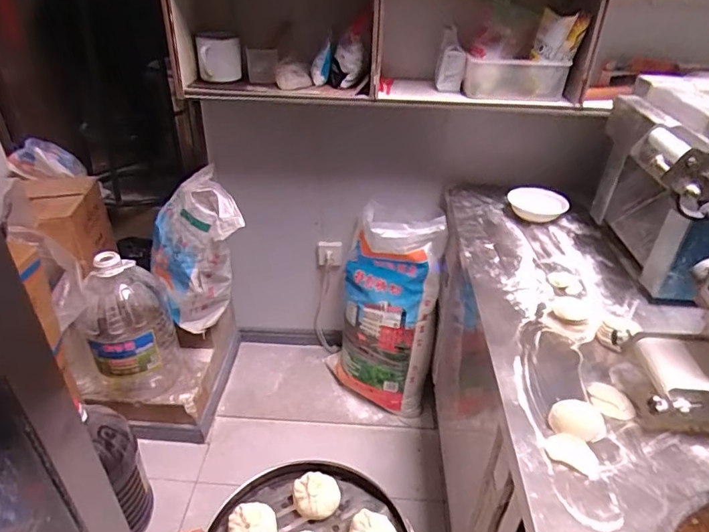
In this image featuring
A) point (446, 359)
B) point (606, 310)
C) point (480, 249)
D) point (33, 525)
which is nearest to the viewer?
point (33, 525)

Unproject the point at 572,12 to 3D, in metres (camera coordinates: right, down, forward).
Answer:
(0.521, -0.606, 1.223)

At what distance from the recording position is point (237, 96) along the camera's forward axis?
55.97 inches

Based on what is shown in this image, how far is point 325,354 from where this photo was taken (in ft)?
7.02

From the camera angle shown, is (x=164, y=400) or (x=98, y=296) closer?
(x=98, y=296)

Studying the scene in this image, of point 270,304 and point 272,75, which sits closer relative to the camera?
point 272,75

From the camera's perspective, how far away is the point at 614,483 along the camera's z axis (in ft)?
2.51

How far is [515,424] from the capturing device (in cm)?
85.1

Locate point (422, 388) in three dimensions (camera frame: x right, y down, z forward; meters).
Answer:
(0.243, 0.443, 1.785)

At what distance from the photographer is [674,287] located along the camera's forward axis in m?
1.11

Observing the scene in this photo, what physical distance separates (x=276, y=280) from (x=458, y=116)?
95.8 cm

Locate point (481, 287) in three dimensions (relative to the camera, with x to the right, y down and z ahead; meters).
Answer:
(0.306, 0.052, 1.203)

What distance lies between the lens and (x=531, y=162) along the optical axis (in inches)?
62.24

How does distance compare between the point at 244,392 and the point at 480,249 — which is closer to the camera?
the point at 480,249

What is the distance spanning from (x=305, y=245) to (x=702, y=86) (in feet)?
4.11

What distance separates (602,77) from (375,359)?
1125 mm

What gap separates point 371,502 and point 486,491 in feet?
2.16

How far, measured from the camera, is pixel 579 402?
2.876 ft

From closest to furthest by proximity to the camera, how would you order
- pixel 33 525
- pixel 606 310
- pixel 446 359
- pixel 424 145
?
1. pixel 33 525
2. pixel 606 310
3. pixel 424 145
4. pixel 446 359

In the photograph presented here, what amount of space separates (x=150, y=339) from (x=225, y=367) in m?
0.46

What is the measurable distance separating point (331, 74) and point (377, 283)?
2.262ft

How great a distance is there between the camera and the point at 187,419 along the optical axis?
168.0cm

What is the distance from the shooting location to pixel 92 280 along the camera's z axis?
143.8 cm
